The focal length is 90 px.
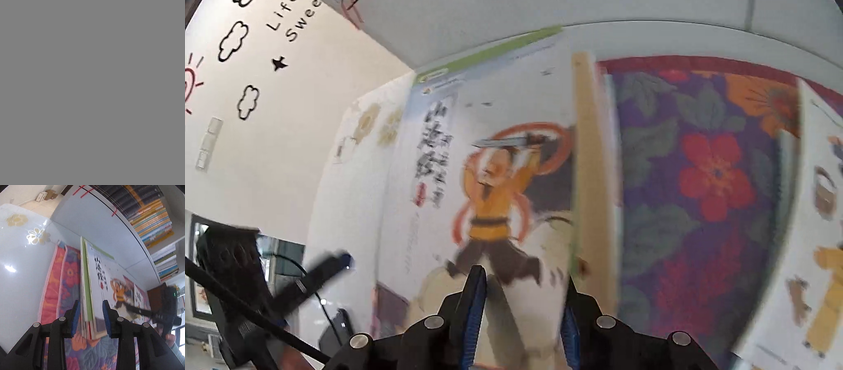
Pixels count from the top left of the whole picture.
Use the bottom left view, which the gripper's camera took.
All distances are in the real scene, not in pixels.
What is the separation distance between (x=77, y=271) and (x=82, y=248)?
0.062 meters

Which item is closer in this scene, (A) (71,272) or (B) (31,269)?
(B) (31,269)

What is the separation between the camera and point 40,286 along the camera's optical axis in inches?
6.01

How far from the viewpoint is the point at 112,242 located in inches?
14.27

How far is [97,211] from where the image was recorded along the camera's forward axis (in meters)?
0.244

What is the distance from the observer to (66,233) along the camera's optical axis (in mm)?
284

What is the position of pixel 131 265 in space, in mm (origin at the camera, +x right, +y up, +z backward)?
(238, 75, -495)

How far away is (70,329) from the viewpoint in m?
0.067

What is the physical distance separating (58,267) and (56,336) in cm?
16.9

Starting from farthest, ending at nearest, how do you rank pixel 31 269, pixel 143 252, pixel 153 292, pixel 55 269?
pixel 153 292, pixel 143 252, pixel 55 269, pixel 31 269

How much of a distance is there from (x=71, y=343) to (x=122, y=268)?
482 millimetres

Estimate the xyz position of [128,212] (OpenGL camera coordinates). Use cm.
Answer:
(14.3, 25.4, -25.0)

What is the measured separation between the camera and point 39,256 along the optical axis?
0.584 ft

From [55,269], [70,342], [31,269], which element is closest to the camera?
[70,342]

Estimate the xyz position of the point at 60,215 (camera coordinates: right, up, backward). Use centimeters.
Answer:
(-11.6, 23.0, -24.9)

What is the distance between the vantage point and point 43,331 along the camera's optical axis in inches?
2.31

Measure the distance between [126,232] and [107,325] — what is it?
36.0 centimetres

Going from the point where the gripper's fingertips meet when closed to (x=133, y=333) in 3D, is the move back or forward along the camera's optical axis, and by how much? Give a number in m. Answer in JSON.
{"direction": "back", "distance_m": 0.067}

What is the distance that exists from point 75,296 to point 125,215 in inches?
13.41

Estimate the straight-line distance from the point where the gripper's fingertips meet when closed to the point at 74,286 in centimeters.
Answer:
8.6

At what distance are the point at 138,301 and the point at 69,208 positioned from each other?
547mm

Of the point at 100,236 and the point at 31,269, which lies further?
the point at 100,236

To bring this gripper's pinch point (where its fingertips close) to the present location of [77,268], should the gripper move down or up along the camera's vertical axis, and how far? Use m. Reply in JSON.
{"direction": "up", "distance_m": 0.063}

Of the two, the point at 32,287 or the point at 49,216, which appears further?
the point at 49,216

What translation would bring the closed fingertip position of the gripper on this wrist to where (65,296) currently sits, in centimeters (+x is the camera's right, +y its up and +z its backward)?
(-5.5, -0.2, -4.6)

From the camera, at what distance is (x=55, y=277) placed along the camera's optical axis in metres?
0.181

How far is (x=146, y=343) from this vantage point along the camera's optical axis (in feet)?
0.142
